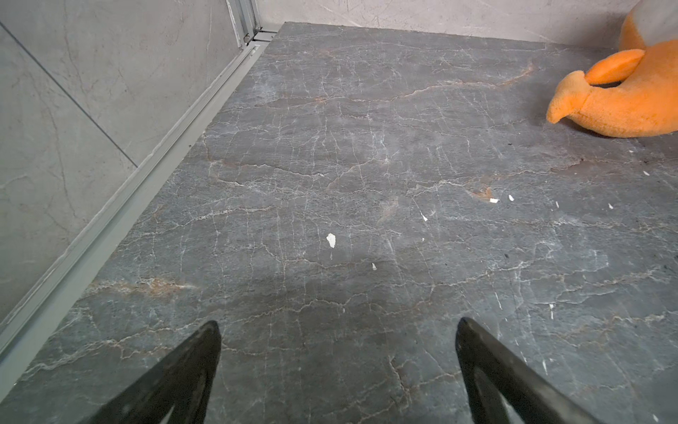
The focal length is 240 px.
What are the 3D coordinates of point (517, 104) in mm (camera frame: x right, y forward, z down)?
(188, 248, -99)

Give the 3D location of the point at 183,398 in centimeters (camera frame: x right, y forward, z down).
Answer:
(-4.9, 7.5, 5.7)

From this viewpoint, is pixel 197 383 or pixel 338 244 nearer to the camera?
pixel 197 383

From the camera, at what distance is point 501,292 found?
147 millimetres

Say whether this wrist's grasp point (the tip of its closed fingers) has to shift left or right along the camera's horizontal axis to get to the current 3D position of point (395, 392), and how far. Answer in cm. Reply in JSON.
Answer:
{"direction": "right", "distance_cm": 2.9}

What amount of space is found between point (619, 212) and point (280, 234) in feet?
0.827

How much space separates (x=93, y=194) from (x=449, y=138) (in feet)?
1.125

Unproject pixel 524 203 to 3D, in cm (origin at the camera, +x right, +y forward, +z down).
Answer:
(14.3, 18.1, -0.1)

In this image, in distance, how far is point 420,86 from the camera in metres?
0.269

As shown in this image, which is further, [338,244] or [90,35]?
[90,35]

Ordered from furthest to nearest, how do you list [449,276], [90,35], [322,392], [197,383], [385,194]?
[90,35], [385,194], [449,276], [322,392], [197,383]

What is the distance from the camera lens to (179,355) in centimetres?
7.7

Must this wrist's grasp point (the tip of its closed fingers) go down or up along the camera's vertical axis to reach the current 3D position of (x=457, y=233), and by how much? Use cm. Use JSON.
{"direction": "up", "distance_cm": 3.2}

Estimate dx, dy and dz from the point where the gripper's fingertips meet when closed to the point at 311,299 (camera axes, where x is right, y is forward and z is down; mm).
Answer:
(-16, 52, 4)

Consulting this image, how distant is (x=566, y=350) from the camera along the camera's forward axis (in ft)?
0.427

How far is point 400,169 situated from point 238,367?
17.1cm

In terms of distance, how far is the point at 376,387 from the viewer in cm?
12.3

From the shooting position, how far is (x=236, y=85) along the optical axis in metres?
0.278

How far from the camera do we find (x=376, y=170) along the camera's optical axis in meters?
0.202

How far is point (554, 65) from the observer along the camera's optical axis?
291 millimetres

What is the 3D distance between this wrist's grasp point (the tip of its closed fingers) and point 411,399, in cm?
6.1

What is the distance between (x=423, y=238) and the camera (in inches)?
6.61

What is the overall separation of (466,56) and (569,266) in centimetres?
26.1

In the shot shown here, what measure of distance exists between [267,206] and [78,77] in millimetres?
208

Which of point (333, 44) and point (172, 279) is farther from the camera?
point (333, 44)

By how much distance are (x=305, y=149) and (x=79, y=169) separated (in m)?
0.207

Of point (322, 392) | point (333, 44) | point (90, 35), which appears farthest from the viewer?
point (333, 44)
